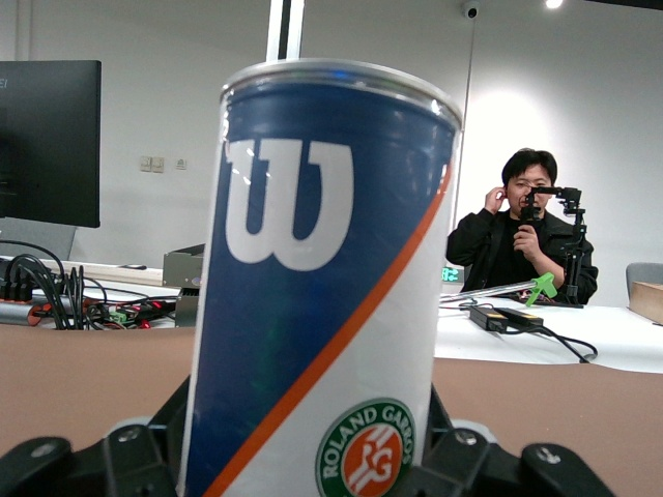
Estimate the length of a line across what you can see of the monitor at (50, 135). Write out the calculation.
True size: about 30.6 cm
Edges: (50, 61), (50, 222)
Apparent size = 222 - 61 = 161 px
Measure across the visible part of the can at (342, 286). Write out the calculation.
True size: about 6.2 cm
Edges: (203, 271), (438, 297)
Apparent size = sqrt((438 - 203)^2 + (297 - 271)^2) = 236 px
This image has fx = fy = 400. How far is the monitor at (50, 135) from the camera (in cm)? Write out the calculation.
Depth = focal length * true size / apparent size = 400 * 30.6 / 161 = 76.0 cm
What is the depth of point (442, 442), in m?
0.11
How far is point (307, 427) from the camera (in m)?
0.09
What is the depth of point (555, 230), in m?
1.33
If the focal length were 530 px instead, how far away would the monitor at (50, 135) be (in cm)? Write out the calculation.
Depth = focal length * true size / apparent size = 530 * 30.6 / 161 = 100.7 cm
